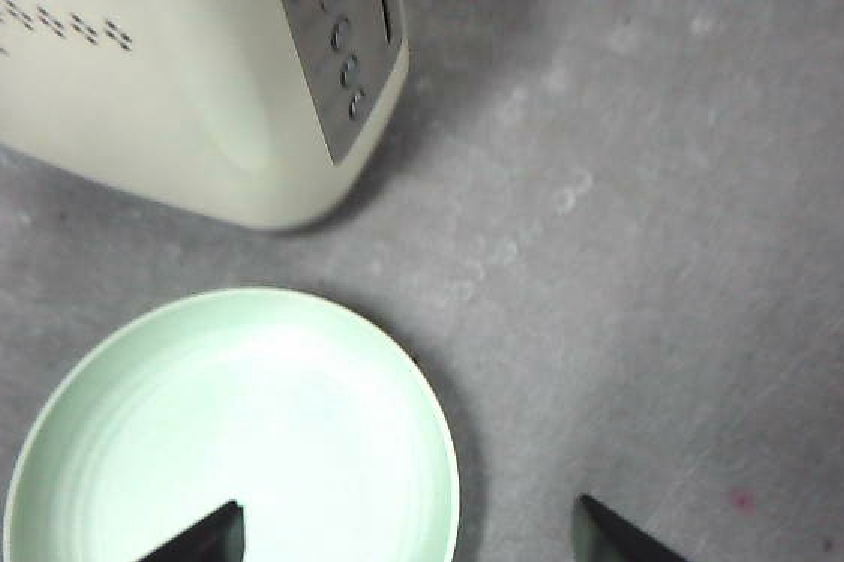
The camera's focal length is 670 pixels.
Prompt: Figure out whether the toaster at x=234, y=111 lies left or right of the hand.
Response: Left.

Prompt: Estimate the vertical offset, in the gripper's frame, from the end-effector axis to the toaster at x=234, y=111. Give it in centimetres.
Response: Up: 6.6 cm.

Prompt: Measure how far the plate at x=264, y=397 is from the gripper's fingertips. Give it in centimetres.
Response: 22.3 cm.

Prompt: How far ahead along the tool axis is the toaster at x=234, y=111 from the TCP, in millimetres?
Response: 175 mm.

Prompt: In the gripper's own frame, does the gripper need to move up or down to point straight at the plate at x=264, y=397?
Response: Down.

